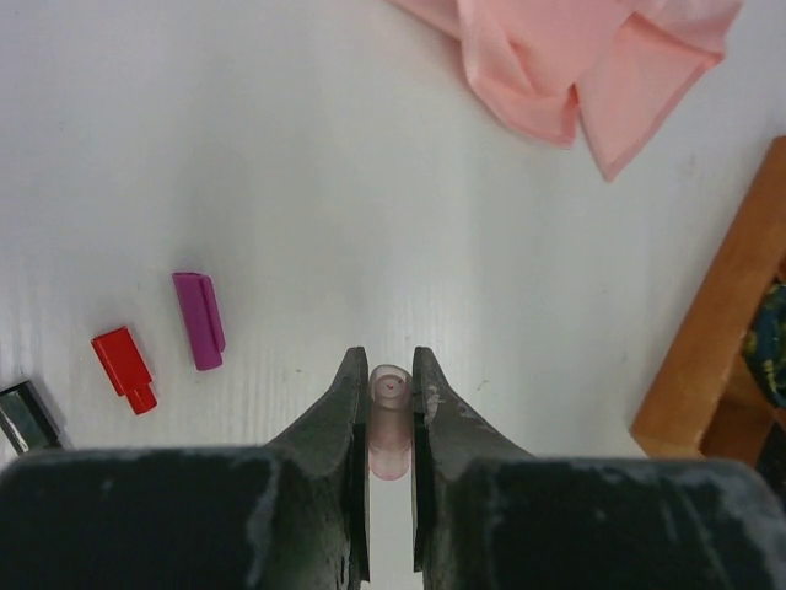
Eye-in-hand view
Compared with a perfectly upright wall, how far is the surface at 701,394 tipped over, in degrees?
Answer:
Approximately 0 degrees.
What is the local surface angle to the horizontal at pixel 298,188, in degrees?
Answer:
Approximately 0 degrees.
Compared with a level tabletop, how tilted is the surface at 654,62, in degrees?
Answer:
Approximately 9 degrees.
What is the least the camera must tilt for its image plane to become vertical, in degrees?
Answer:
Approximately 60 degrees.
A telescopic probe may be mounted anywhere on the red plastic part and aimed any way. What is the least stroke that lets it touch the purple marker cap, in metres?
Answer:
Approximately 0.017 m.
